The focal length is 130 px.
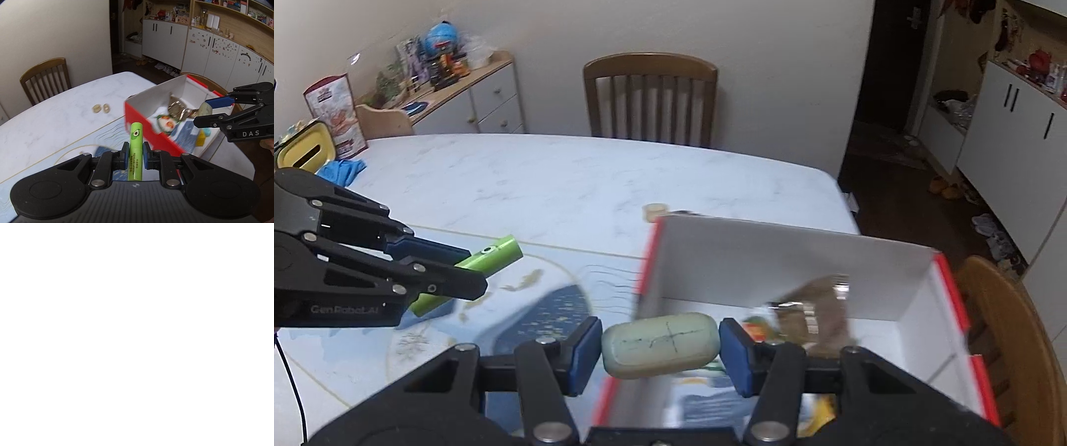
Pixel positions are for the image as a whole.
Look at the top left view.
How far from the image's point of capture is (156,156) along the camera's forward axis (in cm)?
10.8

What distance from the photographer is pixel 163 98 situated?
0.419 m

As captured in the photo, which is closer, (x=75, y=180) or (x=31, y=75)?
(x=75, y=180)

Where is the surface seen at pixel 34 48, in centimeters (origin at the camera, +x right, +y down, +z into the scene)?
(-84.8, -55.2, 71.6)

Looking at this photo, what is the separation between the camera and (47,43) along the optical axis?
0.776 meters

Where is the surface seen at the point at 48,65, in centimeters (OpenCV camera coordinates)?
(-73.7, -41.3, 83.7)

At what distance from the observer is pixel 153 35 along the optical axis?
6.795 feet

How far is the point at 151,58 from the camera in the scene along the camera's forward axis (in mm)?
2602

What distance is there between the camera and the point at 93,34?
3.337 feet

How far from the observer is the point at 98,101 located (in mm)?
480

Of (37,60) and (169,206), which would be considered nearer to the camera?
(169,206)

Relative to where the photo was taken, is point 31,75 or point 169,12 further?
point 169,12

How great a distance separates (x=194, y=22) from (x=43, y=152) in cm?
220.9

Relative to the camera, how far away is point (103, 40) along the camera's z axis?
113.3 cm

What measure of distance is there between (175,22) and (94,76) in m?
1.742

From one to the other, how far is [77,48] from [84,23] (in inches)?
9.84

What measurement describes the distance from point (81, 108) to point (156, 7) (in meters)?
2.702
